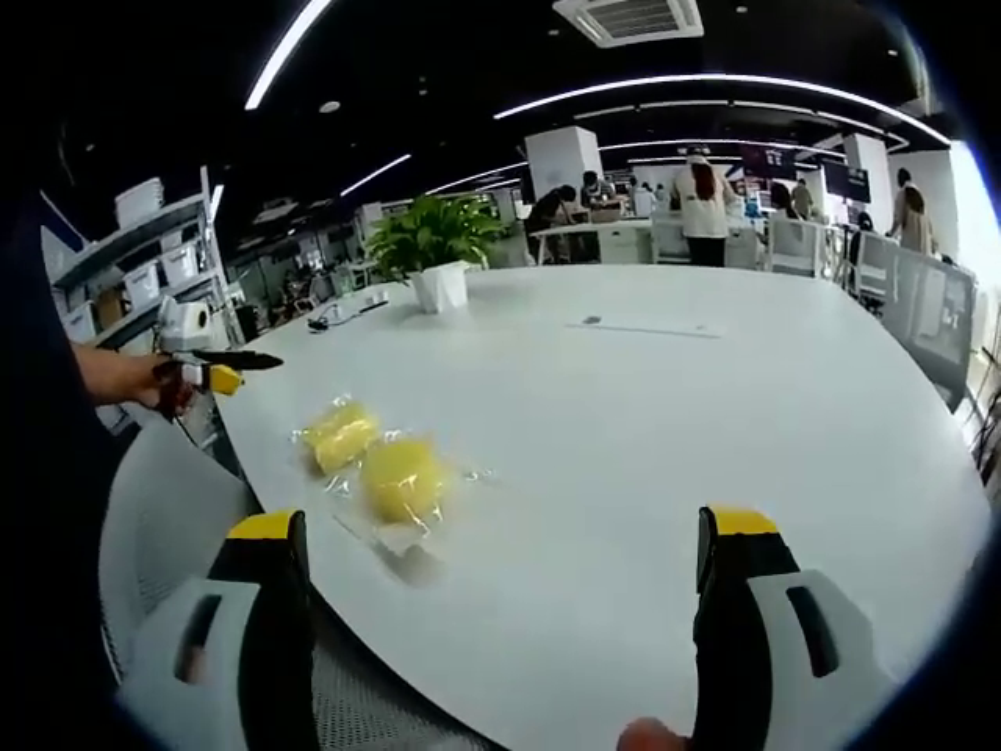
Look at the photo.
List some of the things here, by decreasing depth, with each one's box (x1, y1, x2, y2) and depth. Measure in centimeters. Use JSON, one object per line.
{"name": "gray mesh chair", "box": [651, 205, 690, 264], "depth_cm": 278.6}
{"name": "gray mesh chair", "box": [724, 227, 759, 271], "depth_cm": 214.8}
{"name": "potted green plant", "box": [369, 196, 502, 313], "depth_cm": 79.6}
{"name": "yellow sponge in plastic", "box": [303, 401, 379, 474], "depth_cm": 33.8}
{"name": "yellow sponge in plastic", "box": [361, 438, 447, 524], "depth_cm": 25.7}

